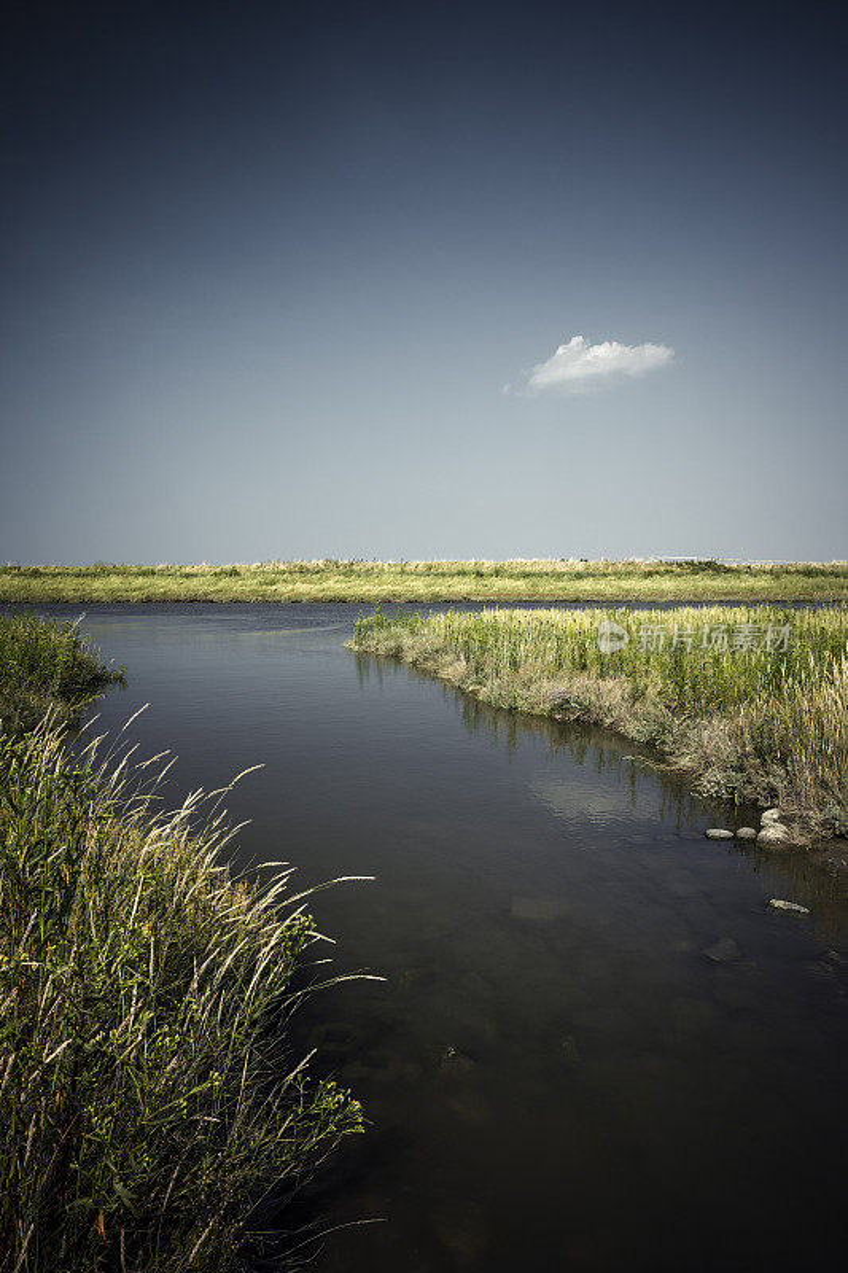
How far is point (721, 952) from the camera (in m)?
6.236
